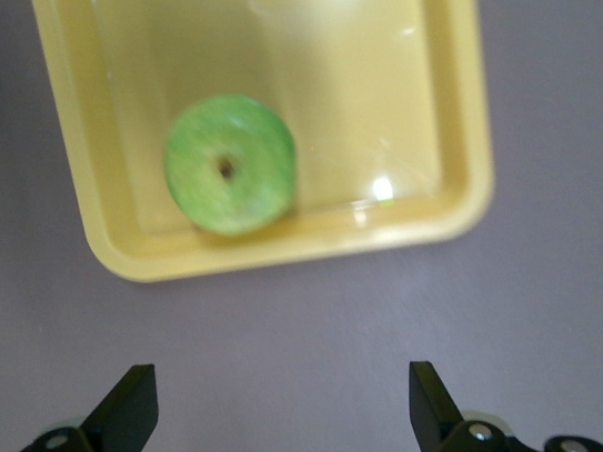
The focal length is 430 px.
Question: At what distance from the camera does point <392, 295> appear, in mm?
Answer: Roughly 310 millimetres from the viewpoint.

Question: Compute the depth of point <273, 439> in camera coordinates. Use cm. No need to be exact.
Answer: Point <273, 439> sits about 33 centimetres away.

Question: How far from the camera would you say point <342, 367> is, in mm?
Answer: I'd say 321 millimetres.

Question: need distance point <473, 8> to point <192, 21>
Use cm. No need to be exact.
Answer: Around 18 centimetres.

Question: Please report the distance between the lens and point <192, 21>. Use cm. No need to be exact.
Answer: Approximately 28 centimetres.

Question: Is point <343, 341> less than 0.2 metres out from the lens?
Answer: No.

